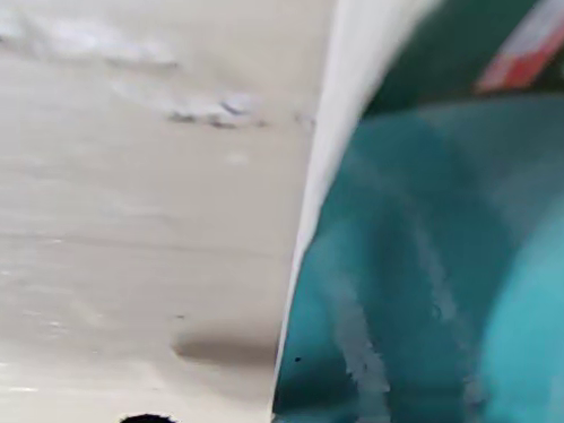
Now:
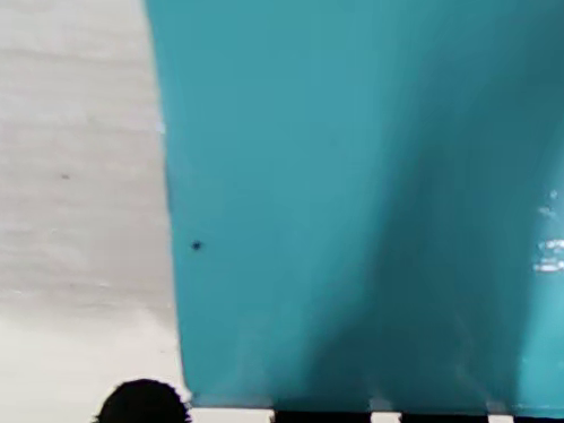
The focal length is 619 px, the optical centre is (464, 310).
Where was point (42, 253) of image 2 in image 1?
[137, 366]
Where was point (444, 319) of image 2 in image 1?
[457, 416]
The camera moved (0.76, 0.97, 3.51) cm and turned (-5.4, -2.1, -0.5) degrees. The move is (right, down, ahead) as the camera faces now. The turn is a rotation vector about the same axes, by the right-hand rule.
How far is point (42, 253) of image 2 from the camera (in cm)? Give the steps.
In image 1: (137, 366)
Lens distortion: small
Without the rotation = (137, 366) rotated by (5.4, 2.1, 0.5) degrees = (166, 304)
Parallax in x = 166 - 42 = 124 px
Pixels from centre = 166 - 464 = -298 px
Depth = (focal length × move right - pixels from centre × move ahead) / parallax = (619 × 0.76 - (-298) × 3.51) / 124 = (470.44 - (-1045.98)) / 124 = 1516.42 / 124 = 12.2 cm
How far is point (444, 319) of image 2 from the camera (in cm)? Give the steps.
In image 1: (457, 416)
Lens distortion: small
Without the rotation = (457, 416) rotated by (5.4, 2.1, 0.5) degrees = (479, 357)
Parallax in y = 357 - 319 = 38 px
Pixels from centre = 357 - 310 = 47 px
Depth = (focal length × move down - pixels from centre × move ahead) / parallax = (619 × 0.97 - 47 × 3.51) / 38 = (600.43 - 164.97) / 38 = 435.46 / 38 = 11.5 cm
